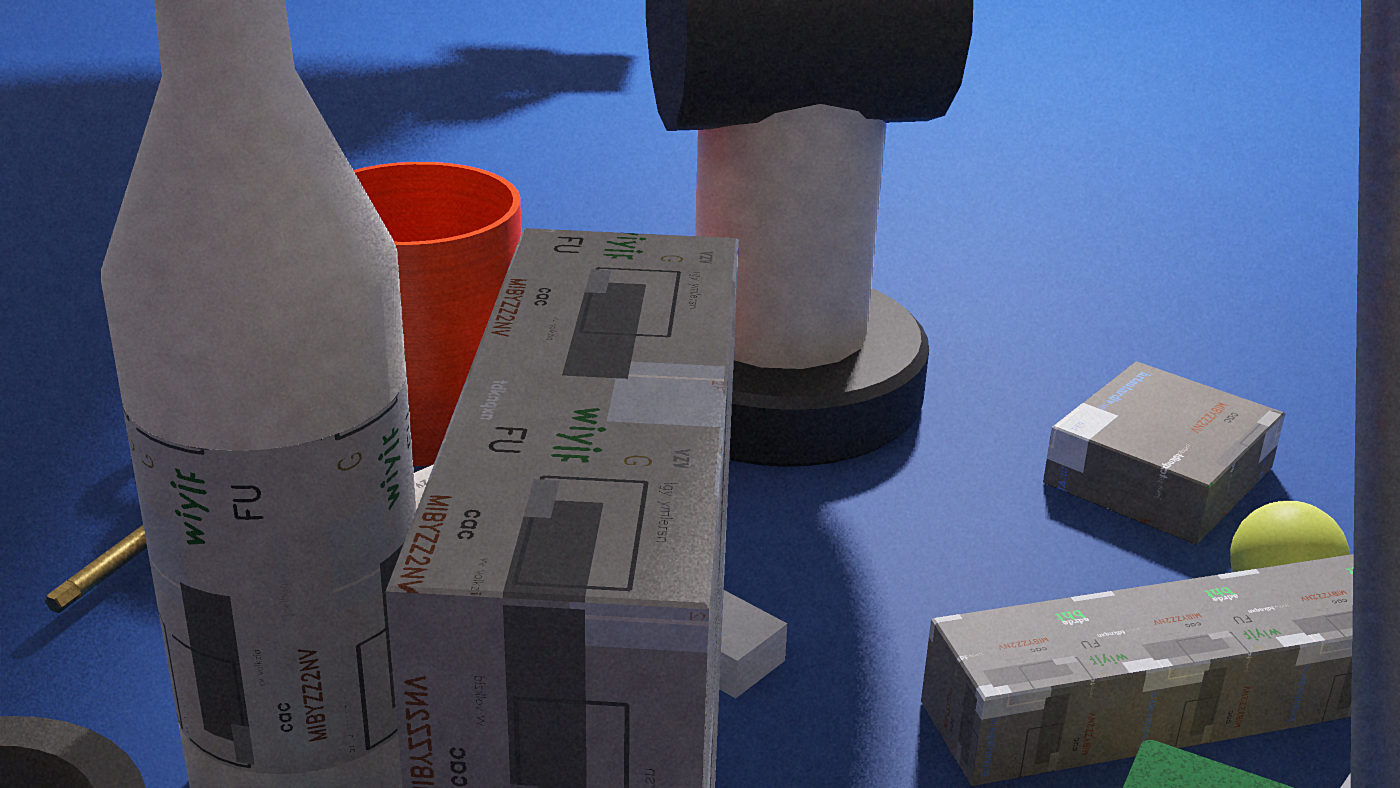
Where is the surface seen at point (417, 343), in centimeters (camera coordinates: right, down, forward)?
(-11.6, -2.1, 65.0)

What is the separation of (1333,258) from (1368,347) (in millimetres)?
711

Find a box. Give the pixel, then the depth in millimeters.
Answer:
(1163, 450), 651 millimeters

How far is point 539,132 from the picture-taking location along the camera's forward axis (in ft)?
3.413

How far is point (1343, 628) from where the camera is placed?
535 millimetres

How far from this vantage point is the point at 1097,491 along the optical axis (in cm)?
66.3

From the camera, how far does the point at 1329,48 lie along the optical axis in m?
1.257

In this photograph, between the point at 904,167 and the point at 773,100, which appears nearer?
the point at 773,100

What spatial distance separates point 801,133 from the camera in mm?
638

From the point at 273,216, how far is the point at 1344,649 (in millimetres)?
377

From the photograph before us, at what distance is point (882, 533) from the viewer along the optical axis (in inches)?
25.34

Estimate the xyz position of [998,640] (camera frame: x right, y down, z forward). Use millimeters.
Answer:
(99, 82, 524)

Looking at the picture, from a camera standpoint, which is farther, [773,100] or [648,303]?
[773,100]

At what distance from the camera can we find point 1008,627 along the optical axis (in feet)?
1.740

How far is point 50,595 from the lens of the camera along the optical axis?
568 millimetres

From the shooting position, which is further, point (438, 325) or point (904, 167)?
point (904, 167)

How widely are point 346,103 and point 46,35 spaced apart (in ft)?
0.940

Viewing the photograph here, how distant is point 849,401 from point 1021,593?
0.376 ft
